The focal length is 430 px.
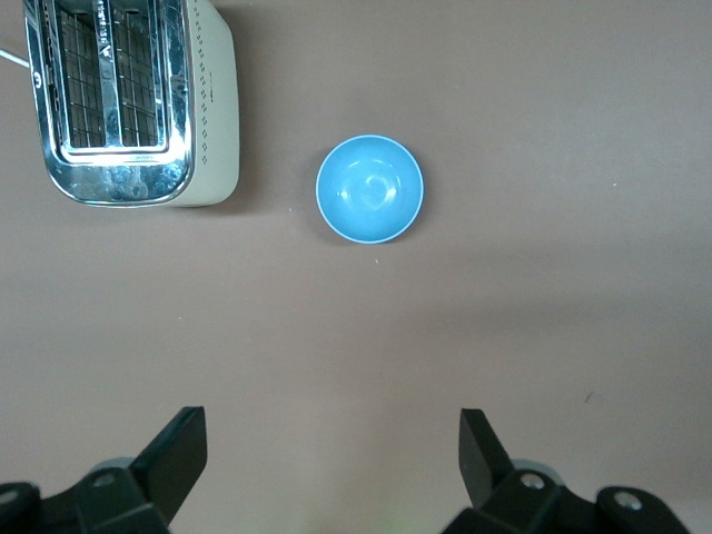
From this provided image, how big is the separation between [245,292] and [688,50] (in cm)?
67.4

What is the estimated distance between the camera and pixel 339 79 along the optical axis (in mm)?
575

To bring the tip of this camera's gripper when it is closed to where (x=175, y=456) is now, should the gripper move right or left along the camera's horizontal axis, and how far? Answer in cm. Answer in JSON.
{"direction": "left", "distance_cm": 4.4}

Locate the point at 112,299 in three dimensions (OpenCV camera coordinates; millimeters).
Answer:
(-357, 41, 621)

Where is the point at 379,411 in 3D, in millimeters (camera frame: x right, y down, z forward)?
(30, 206, 638)

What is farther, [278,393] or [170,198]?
[278,393]

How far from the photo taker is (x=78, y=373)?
638 mm

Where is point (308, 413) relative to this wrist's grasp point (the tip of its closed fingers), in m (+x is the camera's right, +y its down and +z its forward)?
(-0.065, 0.148, 0.476)

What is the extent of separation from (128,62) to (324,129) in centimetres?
24.3

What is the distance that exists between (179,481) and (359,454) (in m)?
0.56

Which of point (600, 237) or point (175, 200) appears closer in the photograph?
point (175, 200)

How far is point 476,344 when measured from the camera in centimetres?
62.1

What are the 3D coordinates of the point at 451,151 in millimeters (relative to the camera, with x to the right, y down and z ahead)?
(125, -163, 586)

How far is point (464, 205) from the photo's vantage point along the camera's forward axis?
0.59m

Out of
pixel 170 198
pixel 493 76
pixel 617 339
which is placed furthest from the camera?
pixel 617 339

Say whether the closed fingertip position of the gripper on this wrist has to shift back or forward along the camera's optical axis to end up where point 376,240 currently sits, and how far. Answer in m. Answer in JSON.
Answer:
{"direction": "forward", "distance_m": 0.392}

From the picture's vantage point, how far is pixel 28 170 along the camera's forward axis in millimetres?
596

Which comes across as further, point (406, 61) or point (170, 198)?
point (406, 61)

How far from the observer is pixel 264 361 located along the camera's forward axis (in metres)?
0.63

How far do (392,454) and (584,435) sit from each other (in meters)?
0.29

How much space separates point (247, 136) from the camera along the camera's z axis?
58.7 cm

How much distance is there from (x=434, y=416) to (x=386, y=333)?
14.6 centimetres

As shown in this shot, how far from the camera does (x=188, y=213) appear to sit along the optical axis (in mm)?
602

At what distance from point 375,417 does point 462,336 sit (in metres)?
0.18

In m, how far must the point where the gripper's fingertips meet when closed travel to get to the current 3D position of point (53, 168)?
0.43

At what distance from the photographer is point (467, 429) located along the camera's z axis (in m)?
0.14

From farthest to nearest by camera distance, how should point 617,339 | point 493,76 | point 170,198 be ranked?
point 617,339
point 493,76
point 170,198
